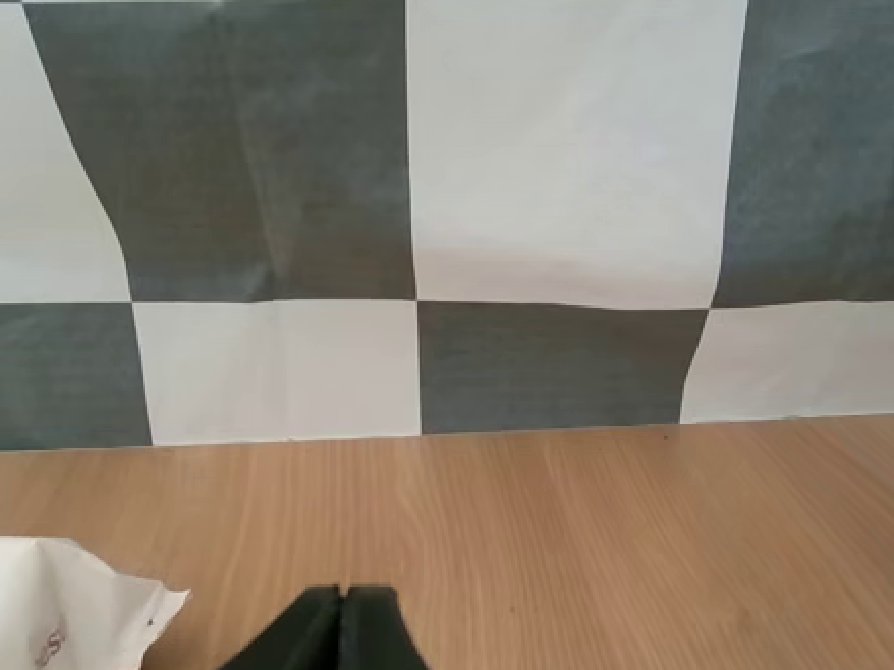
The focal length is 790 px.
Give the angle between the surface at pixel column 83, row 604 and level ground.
53 deg

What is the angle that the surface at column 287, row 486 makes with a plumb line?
90 deg

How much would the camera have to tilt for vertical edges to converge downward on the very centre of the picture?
67 deg

